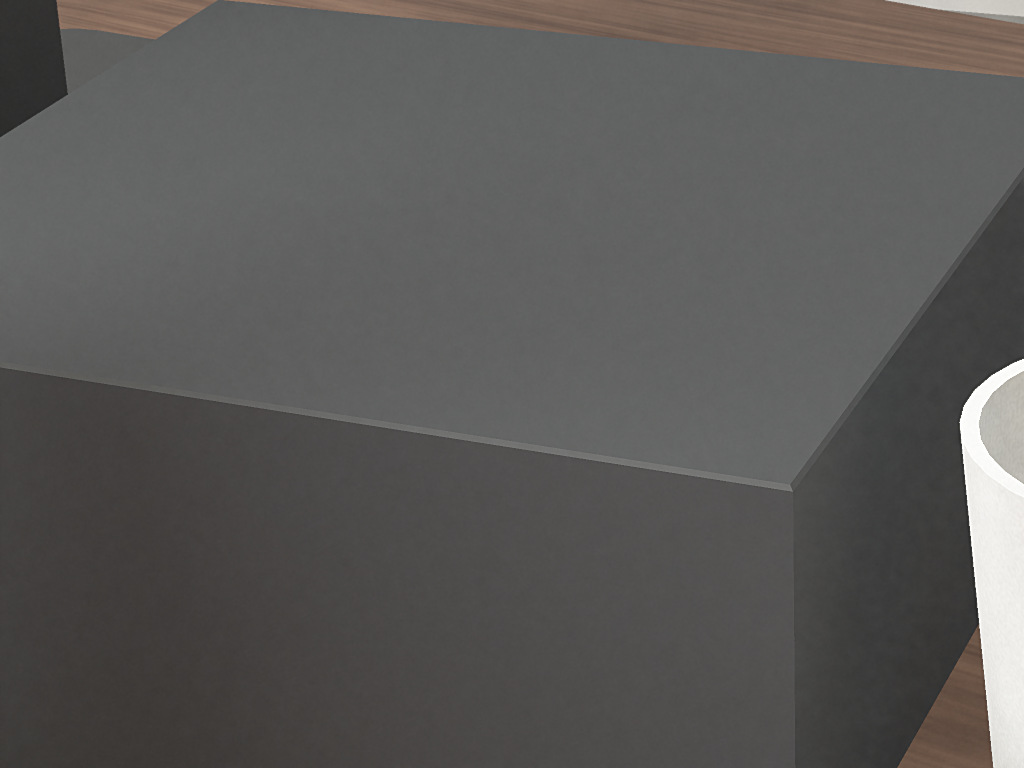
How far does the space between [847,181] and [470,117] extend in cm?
9.1

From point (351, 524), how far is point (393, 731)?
43 mm

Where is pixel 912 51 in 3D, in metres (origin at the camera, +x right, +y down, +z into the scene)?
(0.129, -0.107, 0.943)

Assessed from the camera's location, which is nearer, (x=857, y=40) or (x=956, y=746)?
(x=956, y=746)

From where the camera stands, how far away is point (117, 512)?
1.777 ft

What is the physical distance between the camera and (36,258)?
0.582m

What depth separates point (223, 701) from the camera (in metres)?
0.551

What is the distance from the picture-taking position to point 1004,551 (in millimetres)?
459

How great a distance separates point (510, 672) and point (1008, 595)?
0.324 ft

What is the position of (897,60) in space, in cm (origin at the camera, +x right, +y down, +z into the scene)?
(12.4, -10.4, 93.6)

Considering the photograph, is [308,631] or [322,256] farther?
[322,256]

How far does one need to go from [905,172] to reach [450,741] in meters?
0.158

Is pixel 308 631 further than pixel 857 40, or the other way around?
pixel 857 40

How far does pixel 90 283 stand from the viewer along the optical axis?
57.0 centimetres

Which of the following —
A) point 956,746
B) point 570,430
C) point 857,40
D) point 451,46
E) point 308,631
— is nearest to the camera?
point 570,430

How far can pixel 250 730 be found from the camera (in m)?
0.551

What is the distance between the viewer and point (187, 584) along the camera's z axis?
1.778 ft

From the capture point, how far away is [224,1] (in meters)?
0.726

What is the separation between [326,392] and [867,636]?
10.9cm

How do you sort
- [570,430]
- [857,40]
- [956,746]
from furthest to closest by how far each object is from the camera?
1. [857,40]
2. [956,746]
3. [570,430]

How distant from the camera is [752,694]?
0.500 meters

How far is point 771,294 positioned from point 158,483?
0.120 meters

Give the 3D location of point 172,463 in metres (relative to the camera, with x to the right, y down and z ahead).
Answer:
(-0.062, 0.014, 0.531)
